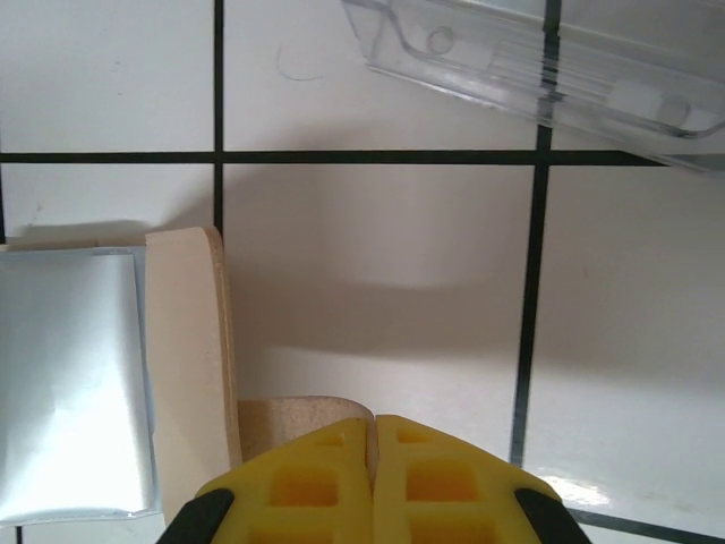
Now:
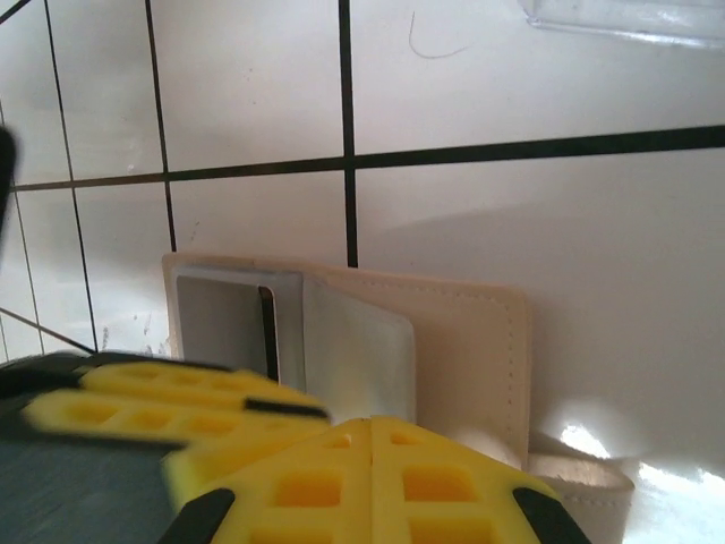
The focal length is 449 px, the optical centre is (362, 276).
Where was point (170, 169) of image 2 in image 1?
[5, 149]
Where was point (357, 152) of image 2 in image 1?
[226, 149]
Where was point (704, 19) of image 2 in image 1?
[470, 85]
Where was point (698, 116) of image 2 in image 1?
[469, 143]
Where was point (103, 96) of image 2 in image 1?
out of view
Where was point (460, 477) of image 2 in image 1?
on the gripper
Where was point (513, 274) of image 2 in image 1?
[355, 251]
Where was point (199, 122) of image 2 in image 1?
[51, 106]
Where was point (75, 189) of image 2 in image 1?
out of view
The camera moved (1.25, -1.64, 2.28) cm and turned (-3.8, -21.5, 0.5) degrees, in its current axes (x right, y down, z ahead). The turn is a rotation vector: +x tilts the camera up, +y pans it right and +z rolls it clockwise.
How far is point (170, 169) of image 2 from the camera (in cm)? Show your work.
Match in image 1: (5, 149)
Lens distortion: small
Without the rotation = (5, 149) rotated by (3.8, 21.5, -0.5) degrees = (220, 145)
Shift in x = 220 - 170 = 50 px
Pixels from centre = 220 - 362 = -142 px
Depth = (focal length × move right - pixels from centre × move ahead) / shift = (449 × 1.25 - (-142) × 2.28) / 50 = (561.25 - (-323.76)) / 50 = 885.01 / 50 = 17.7 cm
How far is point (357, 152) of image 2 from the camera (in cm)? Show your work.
Match in image 1: (226, 149)
Lens distortion: small
Without the rotation = (226, 149) rotated by (3.8, 21.5, -0.5) degrees = (396, 122)
Shift in x = 396 - 357 = 39 px
Pixels from centre = 396 - 362 = 34 px
Depth = (focal length × move right - pixels from centre × move ahead) / shift = (449 × 1.25 - 34 × 2.28) / 39 = (561.25 - 77.52) / 39 = 483.73 / 39 = 12.4 cm
